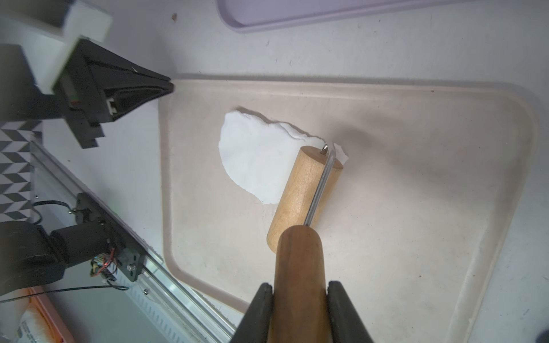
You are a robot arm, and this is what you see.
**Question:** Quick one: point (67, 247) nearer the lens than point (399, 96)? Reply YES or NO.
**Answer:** NO.

